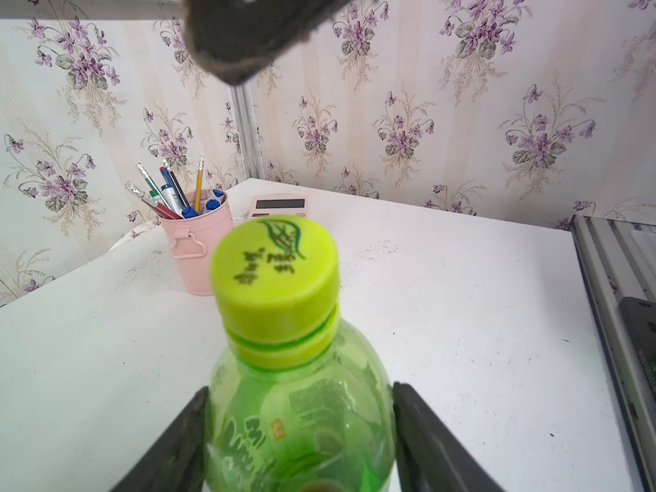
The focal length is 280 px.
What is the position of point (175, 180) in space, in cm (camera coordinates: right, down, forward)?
(-22.0, -8.8, 37.8)

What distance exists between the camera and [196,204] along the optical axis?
382 millimetres

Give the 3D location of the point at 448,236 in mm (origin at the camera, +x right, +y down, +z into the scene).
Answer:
(202, -16, 484)

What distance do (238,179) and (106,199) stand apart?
346mm

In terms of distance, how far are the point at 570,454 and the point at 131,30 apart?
2.658 ft

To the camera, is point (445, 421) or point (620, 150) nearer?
point (445, 421)

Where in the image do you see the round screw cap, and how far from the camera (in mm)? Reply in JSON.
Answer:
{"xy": [274, 272], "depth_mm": 62}

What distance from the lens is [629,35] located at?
0.407 meters

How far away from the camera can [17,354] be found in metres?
0.305

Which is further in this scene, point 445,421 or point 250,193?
point 250,193

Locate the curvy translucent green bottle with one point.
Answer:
[293, 417]

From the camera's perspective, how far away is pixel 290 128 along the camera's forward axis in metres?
0.713

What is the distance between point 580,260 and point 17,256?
0.868 m

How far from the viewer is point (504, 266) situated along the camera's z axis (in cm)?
41.6

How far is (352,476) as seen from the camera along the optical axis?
0.241 feet

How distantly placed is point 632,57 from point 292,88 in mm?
579

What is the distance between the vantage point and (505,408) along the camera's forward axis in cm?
25.8

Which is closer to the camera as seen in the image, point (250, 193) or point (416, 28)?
point (416, 28)

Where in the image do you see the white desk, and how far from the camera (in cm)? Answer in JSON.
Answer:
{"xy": [472, 341], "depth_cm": 31.5}

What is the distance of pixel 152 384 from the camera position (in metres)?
0.275
